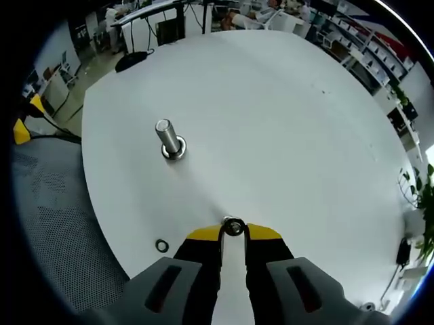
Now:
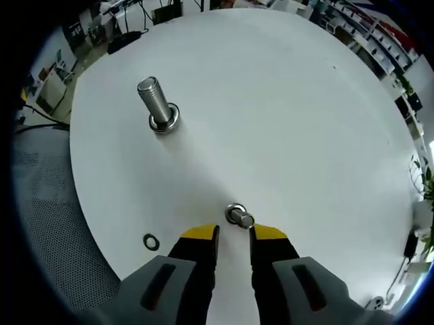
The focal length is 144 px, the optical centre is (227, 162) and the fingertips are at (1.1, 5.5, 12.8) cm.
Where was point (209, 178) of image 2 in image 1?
[211, 197]
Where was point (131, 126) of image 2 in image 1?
[142, 149]
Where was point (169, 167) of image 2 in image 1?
[178, 188]
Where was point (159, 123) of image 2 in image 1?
[170, 153]
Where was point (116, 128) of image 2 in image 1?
[130, 150]
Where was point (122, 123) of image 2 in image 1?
[135, 147]
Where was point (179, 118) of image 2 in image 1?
[186, 149]
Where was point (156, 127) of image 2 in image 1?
[167, 156]
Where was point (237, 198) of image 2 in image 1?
[234, 213]
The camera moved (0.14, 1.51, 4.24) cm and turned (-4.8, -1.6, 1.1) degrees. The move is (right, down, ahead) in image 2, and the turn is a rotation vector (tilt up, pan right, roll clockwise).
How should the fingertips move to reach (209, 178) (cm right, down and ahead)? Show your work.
In image 1: (211, 197)
Lens distortion: small
Corrected for the turn = (211, 197) rotated by (4.8, 1.6, -1.1) degrees = (216, 185)
Parallax in x = 216 − 209 = 7 px, too small to triangulate
Depth by eye ≈ 14.1 cm
Right of the camera = (x − centre x) × depth / focal length = (209 − 227) × 14.1 / 144 = -1.8 cm
Down from the camera = (y − centre y) × depth / focal length = (178 − 162) × 14.1 / 144 = 1.6 cm
Offset = (right, down, depth) − fingertips = (-1.8, 1.6, 14.1) − (1.1, 5.5, 12.8) = (-2.9, -3.9, 1.3) cm
Would the fingertips close on that exact spot? no
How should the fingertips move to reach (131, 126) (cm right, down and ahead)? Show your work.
In image 1: (142, 149)
Lens distortion: too large to triangulate
Depth by eye ≈ 15.1 cm
Right of the camera ≈ -12.2 cm
Down from the camera ≈ -4.7 cm
Offset = (right, down, depth) − fingertips = (-12.2, -4.7, 15.1) − (1.1, 5.5, 12.8) = (-13.3, -10.2, 2.3) cm
Would the fingertips close on that exact spot? no
